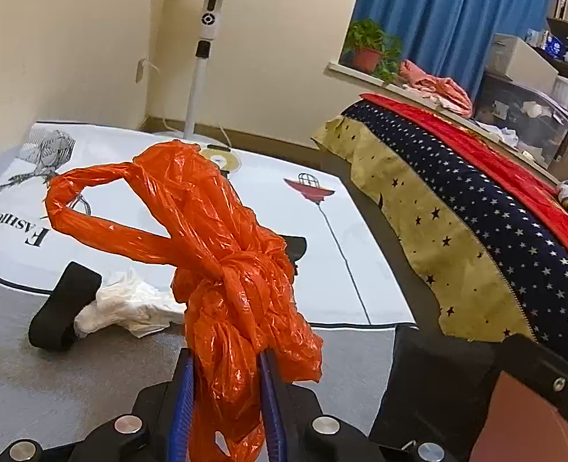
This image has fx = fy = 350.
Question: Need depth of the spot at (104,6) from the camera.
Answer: 0.566 meters

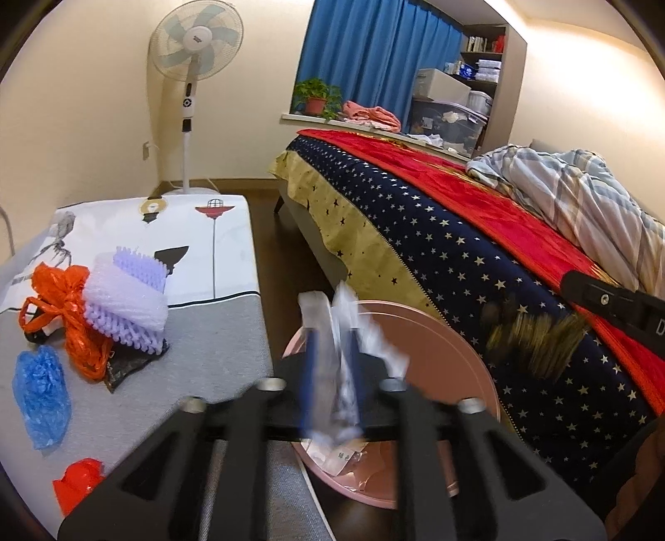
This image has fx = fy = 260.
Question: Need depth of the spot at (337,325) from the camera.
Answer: 0.125 meters

